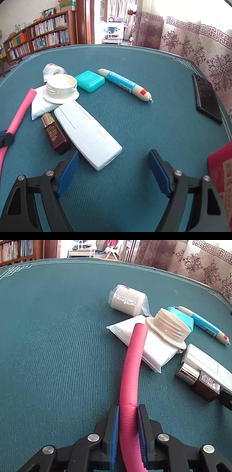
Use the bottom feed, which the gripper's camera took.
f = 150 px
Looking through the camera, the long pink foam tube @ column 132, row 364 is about 13 centimetres away.
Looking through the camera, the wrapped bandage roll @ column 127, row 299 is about 19 centimetres away.
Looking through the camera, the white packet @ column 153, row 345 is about 16 centimetres away.
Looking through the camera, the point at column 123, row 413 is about 11 centimetres away.
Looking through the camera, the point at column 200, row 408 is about 14 centimetres away.
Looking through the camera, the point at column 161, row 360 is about 15 centimetres away.
